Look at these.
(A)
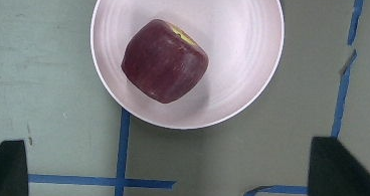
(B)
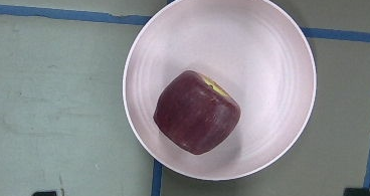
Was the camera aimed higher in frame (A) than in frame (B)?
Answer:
no
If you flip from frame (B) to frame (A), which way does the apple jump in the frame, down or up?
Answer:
up
